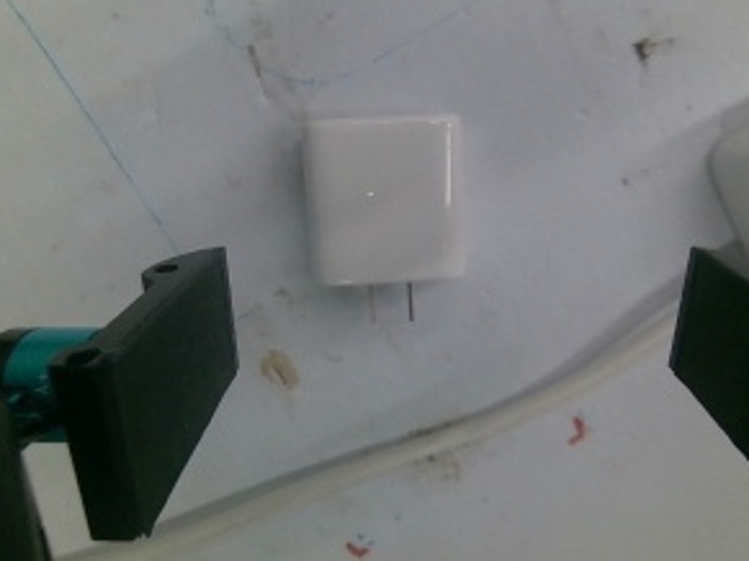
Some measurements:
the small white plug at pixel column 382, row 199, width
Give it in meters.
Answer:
Somewhere near 0.048 m.
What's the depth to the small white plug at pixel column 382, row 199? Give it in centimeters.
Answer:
Depth: 17.3 cm.
